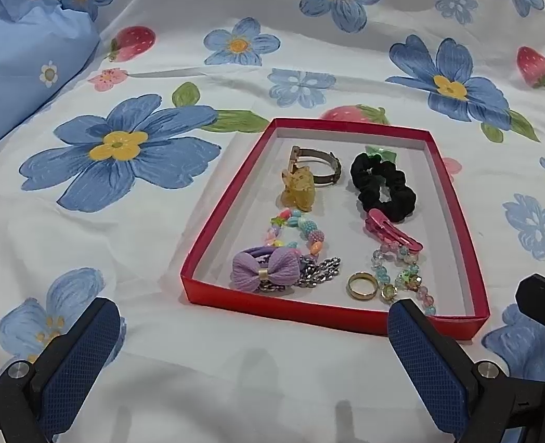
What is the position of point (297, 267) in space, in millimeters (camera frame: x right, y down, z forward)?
(17, 32, 222)

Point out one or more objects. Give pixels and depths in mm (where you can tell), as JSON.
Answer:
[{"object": "gold ring", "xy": [361, 285]}, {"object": "black scrunchie", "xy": [382, 188], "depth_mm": 316}, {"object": "metal-band watch", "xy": [320, 164]}, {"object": "shallow red tray", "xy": [211, 226], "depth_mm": 257}, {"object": "silver chain", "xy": [317, 271]}, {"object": "purple bow tie", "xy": [265, 268]}]

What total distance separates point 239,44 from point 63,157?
1.258 ft

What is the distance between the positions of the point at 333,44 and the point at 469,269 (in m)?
0.510

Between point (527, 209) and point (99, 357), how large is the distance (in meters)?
0.424

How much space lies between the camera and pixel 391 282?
9.05 inches

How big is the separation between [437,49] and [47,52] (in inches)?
31.08

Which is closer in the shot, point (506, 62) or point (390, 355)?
point (390, 355)

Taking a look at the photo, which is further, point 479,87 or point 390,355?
point 479,87

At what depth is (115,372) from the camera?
14.6cm

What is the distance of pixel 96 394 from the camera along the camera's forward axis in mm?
137

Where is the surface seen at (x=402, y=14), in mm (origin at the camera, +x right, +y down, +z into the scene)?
(272, -417, 517)

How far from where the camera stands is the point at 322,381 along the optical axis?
0.153m

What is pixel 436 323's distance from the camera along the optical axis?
6.80 inches

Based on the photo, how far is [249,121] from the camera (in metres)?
0.446

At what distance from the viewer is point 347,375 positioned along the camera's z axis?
0.516 feet

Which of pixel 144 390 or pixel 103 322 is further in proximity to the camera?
pixel 144 390

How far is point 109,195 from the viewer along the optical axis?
31.1 cm
